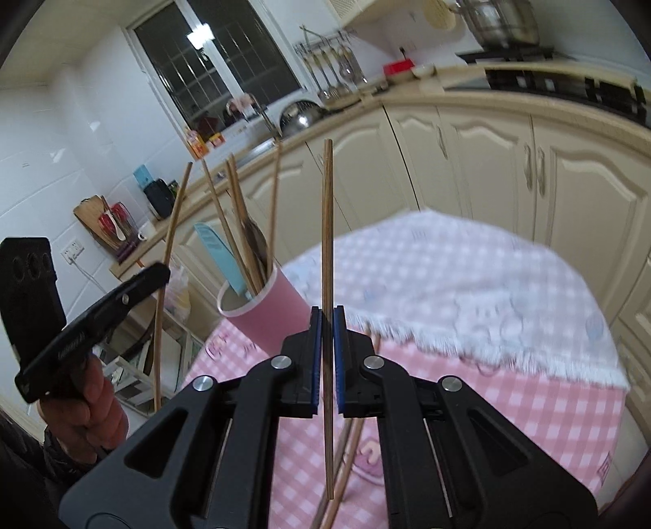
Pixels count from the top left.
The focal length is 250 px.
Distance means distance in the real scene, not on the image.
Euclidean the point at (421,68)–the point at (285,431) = 1.76 m
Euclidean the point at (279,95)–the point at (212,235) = 1.62 m
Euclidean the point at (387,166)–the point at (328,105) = 0.63 m
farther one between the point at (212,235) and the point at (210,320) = the point at (210,320)
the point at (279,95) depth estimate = 1.49 m
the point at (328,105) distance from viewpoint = 1.46 m
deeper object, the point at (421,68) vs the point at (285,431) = the point at (421,68)
